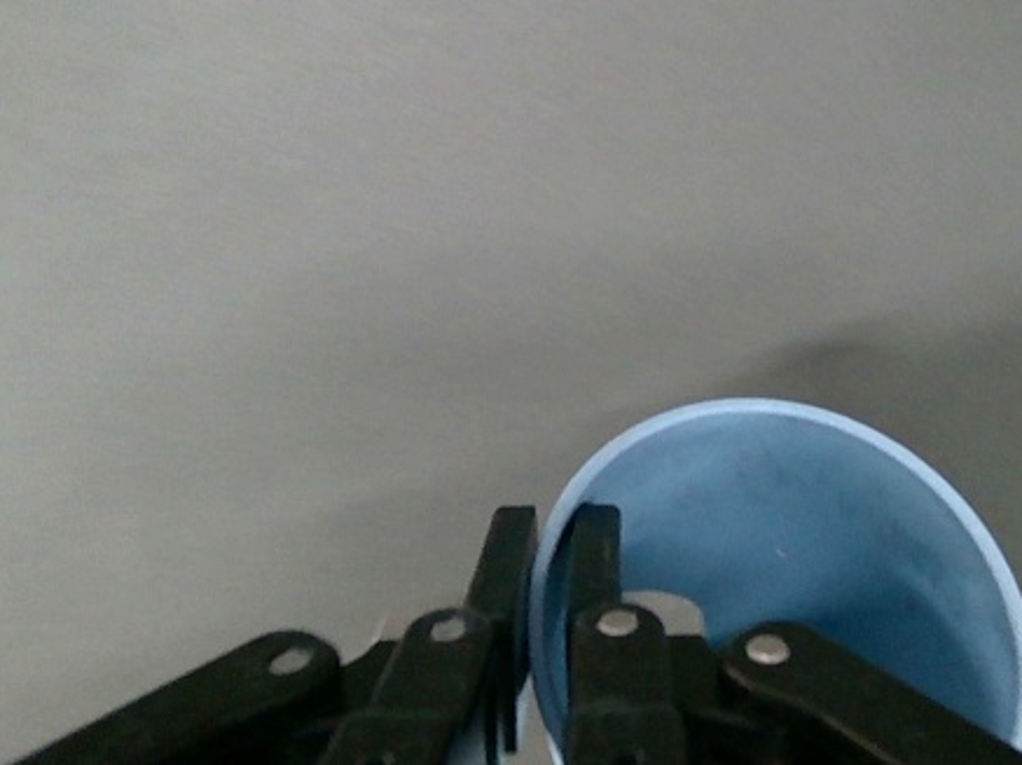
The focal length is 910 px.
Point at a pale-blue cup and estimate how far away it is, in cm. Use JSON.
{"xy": [796, 539], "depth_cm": 17.8}
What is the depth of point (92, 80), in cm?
22.5
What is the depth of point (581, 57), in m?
0.194
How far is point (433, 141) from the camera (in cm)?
20.8
